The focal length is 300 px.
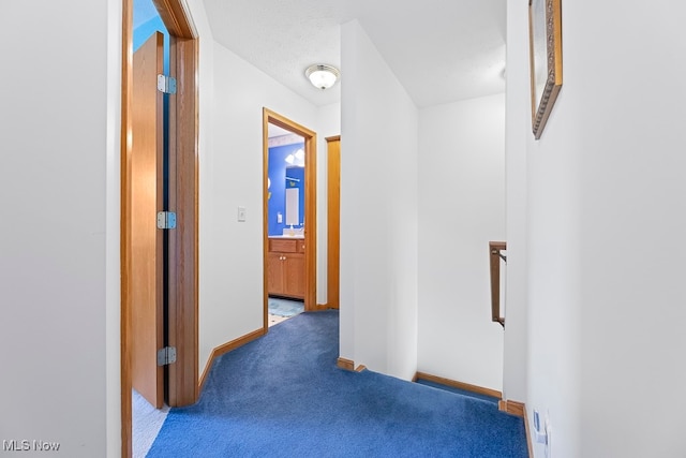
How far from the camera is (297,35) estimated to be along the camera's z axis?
2340 millimetres

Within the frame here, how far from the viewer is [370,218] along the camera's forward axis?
2.32 m

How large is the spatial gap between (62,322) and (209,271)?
1.36 metres

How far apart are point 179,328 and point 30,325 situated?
1.00m

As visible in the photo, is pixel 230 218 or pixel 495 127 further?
pixel 495 127

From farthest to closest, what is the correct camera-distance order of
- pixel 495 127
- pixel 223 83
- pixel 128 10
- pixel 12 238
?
pixel 495 127, pixel 223 83, pixel 128 10, pixel 12 238

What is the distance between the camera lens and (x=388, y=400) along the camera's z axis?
1.74 meters

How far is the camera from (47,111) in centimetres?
72

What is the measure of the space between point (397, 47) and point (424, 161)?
58.3 inches

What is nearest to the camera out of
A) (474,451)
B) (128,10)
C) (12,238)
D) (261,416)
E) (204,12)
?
(12,238)

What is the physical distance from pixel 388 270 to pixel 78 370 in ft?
7.46

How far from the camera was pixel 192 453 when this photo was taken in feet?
4.39

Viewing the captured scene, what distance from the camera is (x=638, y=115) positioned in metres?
0.38

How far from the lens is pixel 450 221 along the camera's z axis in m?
3.54

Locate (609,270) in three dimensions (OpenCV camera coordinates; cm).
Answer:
(42, 7, 48)

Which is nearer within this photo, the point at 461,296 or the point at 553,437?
the point at 553,437

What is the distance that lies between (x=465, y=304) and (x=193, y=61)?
11.0 ft

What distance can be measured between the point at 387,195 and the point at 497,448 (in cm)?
188

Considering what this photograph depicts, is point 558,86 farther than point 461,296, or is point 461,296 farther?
point 461,296

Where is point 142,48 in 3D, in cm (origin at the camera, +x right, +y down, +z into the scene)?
(-115, -103, 172)

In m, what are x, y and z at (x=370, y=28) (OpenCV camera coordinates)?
(0.20, -1.49, 2.24)

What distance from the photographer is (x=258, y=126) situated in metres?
2.82

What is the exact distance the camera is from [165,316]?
1.69 metres
